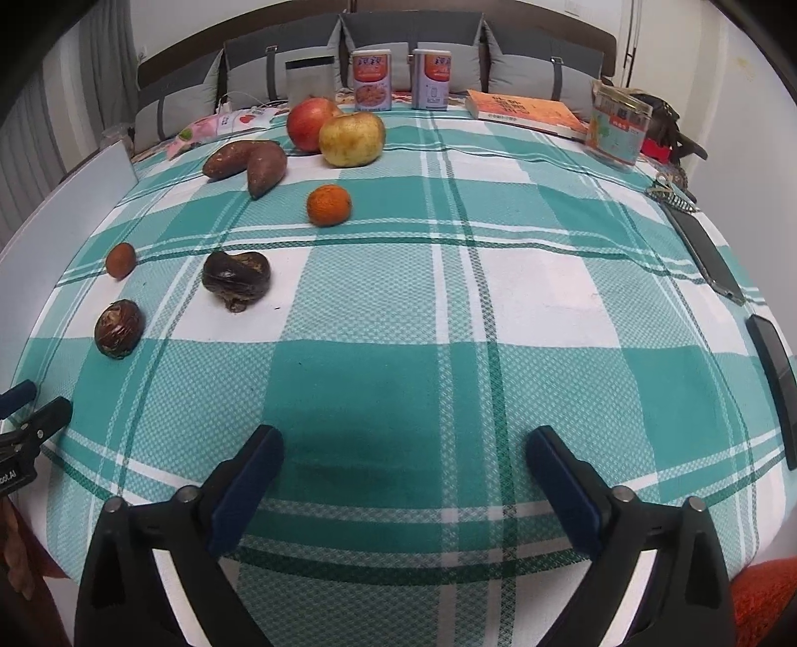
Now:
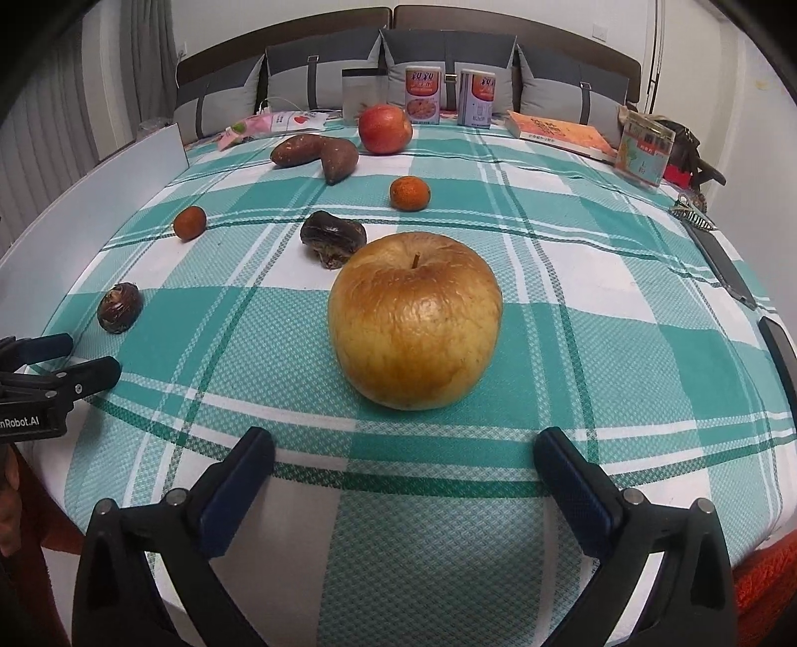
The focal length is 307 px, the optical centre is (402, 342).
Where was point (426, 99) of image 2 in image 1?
[374, 84]
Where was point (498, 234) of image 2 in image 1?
[426, 247]
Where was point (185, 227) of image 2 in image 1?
[116, 266]
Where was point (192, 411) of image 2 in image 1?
[122, 477]
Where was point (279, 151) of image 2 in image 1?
[210, 163]
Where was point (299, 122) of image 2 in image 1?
[244, 121]
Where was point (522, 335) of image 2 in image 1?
[432, 390]
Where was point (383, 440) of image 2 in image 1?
[272, 518]
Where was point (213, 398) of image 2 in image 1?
[136, 465]
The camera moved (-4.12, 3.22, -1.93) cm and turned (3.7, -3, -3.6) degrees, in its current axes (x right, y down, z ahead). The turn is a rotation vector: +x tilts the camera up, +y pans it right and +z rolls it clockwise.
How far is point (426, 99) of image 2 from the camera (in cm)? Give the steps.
Match in image 1: (374, 84)
Lens distortion: too large to triangulate
Depth ≈ 41.0 cm
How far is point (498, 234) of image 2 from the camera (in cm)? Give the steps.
Match in image 1: (426, 247)
Lens distortion: too large to triangulate
Depth ≈ 20.2 cm
